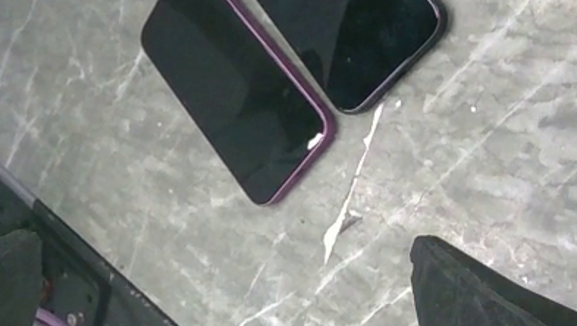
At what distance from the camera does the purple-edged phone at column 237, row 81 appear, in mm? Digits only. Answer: 358
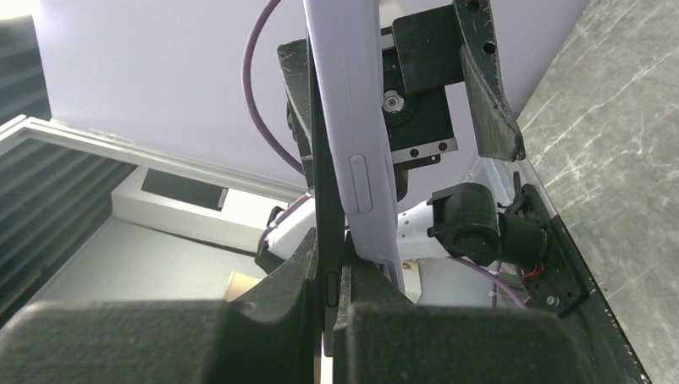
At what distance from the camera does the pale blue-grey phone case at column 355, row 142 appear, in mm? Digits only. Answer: 91
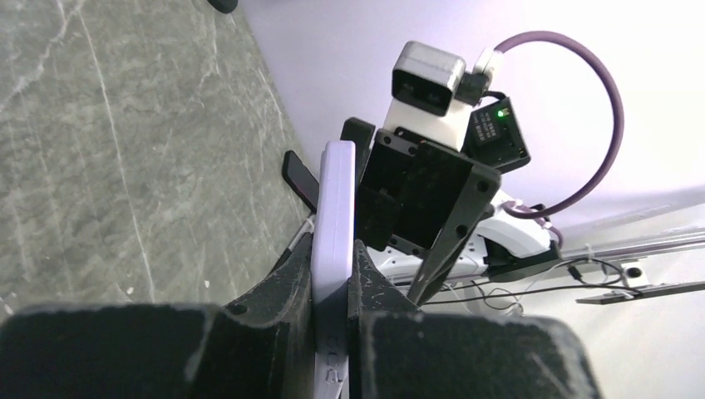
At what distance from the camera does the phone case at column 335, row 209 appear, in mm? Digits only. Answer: 121
